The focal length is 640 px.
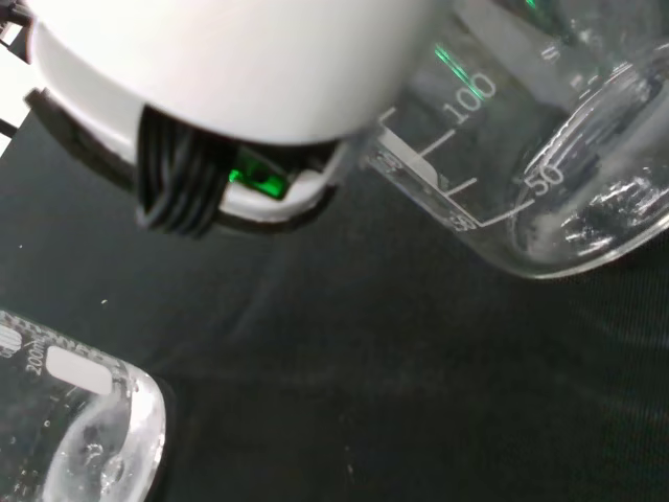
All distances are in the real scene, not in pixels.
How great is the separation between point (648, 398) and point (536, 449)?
0.021 metres

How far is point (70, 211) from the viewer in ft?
1.196

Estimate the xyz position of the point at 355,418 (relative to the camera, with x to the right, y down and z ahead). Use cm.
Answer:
(0.4, 3.9, 14.9)

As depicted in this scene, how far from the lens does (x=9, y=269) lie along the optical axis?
0.383 metres

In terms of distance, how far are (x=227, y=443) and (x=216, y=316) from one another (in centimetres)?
4.8

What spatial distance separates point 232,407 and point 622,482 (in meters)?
0.107

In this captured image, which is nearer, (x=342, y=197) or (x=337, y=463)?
(x=337, y=463)

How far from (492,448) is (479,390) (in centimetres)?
1.2

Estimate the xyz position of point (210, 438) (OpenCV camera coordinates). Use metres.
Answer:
(-0.035, 0.052, 0.179)

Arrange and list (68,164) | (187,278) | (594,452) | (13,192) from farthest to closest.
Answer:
(13,192) > (68,164) > (187,278) > (594,452)

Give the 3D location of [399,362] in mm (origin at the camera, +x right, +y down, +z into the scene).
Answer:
(15, 26, 149)

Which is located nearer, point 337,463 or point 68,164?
point 337,463

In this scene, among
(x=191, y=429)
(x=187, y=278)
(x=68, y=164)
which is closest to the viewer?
(x=191, y=429)

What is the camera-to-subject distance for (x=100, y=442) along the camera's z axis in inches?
7.10

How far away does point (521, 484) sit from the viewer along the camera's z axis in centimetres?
11.6

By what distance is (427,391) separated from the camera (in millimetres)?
139

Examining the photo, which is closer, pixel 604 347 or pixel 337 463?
pixel 604 347

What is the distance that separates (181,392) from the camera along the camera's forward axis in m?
0.201

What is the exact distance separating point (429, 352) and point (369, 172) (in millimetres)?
70

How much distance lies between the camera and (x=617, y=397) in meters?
0.112

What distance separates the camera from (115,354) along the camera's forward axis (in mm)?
242

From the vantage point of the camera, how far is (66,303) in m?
0.298
